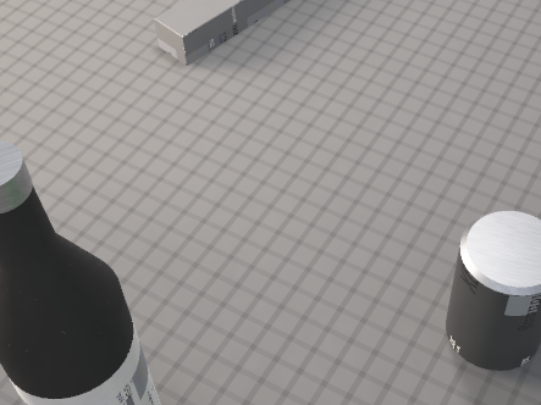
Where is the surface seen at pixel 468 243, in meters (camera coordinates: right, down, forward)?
(0.137, 0.028, 0.578)

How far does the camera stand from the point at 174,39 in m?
0.871

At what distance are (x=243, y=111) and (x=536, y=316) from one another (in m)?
0.374

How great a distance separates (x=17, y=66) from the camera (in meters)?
0.898

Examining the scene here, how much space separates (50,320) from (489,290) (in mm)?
287

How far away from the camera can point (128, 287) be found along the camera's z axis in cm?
70.7

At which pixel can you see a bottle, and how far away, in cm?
(62, 329), 44.3 cm

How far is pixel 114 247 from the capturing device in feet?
2.411

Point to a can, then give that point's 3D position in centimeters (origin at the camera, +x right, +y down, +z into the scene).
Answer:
[504, 288], at (15.6, 5.7, 55.5)

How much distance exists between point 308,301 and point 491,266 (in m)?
0.174

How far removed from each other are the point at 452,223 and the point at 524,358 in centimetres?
14.8

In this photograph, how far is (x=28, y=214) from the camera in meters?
0.401

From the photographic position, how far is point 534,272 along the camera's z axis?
22.02 inches

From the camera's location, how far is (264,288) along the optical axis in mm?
697

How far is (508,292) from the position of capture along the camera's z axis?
554 mm

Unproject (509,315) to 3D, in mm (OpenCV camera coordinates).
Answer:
(164, 78, 572)

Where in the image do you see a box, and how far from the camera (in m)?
(233, 4), 0.885 m
